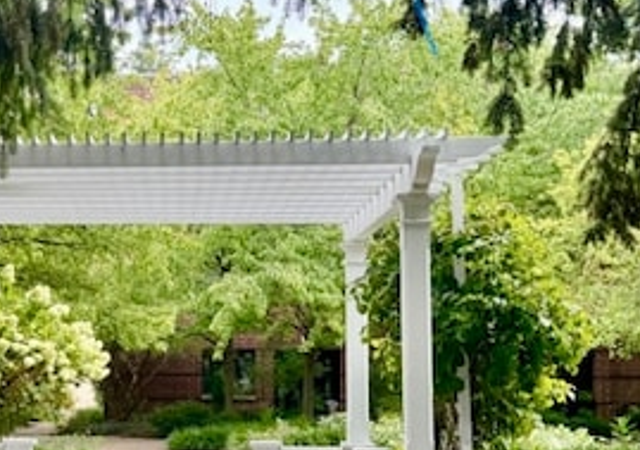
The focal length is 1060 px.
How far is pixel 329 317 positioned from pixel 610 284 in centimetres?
414

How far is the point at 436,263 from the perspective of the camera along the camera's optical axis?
666 cm

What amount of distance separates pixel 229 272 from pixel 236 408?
26.9 ft

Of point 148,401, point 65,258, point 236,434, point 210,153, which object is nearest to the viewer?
point 210,153

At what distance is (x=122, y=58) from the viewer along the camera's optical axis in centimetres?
403

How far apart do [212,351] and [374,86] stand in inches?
362

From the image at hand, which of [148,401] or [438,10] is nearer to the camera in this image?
[438,10]

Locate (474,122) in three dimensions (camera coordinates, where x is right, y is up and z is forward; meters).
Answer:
(2.06, 1.38, 14.99)

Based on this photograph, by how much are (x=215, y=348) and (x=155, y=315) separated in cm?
479

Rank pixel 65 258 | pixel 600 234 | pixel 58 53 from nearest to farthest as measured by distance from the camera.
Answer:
pixel 58 53 < pixel 600 234 < pixel 65 258

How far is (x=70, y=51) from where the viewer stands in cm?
367

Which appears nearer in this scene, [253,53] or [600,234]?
[600,234]

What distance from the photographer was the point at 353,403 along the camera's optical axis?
27.6ft

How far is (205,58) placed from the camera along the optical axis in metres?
16.8

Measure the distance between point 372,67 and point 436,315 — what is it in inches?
395

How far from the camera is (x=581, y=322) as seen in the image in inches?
268

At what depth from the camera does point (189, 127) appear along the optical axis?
15670 mm

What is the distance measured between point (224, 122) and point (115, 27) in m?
12.0

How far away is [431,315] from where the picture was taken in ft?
21.3

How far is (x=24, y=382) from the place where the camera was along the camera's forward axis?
11.1 m

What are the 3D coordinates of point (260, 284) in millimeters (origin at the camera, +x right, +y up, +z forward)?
(-922, -914, 16272)

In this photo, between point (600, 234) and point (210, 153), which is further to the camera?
point (210, 153)

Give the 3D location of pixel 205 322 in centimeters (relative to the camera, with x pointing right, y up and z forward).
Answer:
(-205, -175, 1884)
